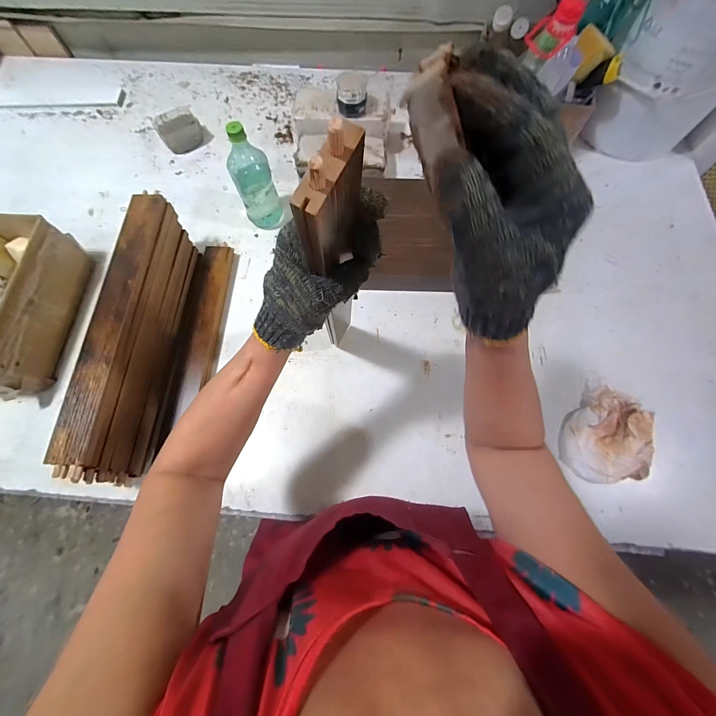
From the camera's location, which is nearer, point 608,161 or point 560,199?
point 560,199

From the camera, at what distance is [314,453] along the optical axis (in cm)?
55.8

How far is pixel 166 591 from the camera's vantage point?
20.6cm

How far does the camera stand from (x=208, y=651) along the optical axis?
19.0 centimetres

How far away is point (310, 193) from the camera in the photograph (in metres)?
0.15

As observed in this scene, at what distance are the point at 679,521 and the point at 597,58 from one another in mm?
898

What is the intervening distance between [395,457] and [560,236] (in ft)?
1.51

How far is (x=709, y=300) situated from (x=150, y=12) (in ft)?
5.15

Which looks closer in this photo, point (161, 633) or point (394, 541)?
point (161, 633)

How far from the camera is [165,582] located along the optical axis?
0.21m

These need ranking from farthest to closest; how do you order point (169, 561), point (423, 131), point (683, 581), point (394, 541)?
point (683, 581) > point (394, 541) > point (169, 561) > point (423, 131)

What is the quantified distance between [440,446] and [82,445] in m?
0.54

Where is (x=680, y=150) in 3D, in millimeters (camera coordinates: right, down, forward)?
(827, -532, 801)

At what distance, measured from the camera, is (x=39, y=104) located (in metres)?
0.88

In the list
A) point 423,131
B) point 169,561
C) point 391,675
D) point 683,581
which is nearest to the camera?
point 423,131

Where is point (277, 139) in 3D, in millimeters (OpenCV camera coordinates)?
(-213, -573, 819)

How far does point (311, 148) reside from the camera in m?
0.73

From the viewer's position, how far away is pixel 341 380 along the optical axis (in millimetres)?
600

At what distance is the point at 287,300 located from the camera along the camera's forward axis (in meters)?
0.24

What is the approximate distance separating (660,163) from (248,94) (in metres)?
1.11

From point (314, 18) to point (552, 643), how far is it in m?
1.30

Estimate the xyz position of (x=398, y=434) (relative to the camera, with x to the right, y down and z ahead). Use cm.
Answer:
(7.3, 13.9, 57.2)

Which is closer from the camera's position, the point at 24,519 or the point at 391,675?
the point at 391,675
